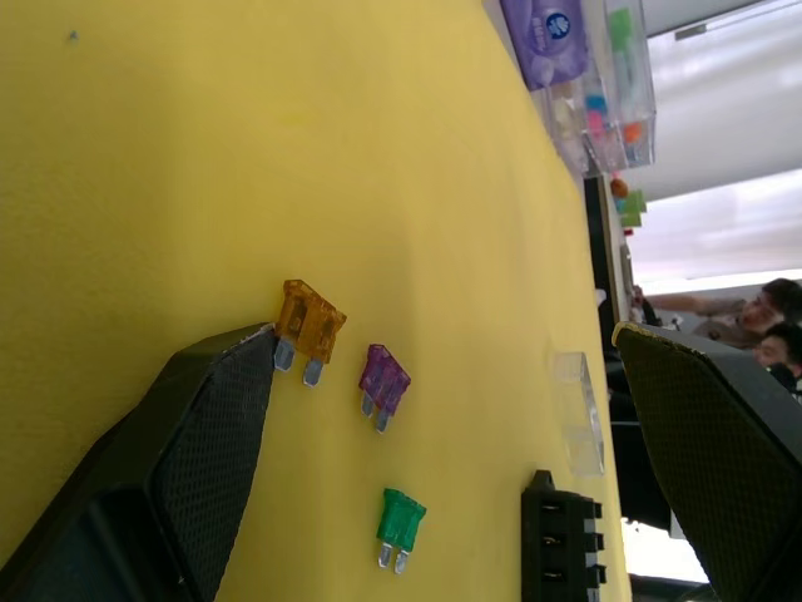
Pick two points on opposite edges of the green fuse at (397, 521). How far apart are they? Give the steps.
Actual span ≈ 1.9 cm
Opposite edges: (382, 567), (407, 495)
Span in pixels = √((407 − 382)² + (567 − 495)²) = 76 px
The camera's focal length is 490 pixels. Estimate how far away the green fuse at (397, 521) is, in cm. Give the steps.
Distance from the camera = focal length × actual span ÷ span in pixels = 490 × 1.9 ÷ 76 = 12.2 cm
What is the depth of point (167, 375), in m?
0.072
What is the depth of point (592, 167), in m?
0.743
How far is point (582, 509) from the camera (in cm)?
22.8
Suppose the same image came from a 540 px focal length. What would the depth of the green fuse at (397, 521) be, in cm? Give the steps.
Distance from the camera = focal length × actual span ÷ span in pixels = 540 × 1.9 ÷ 76 = 13.5 cm
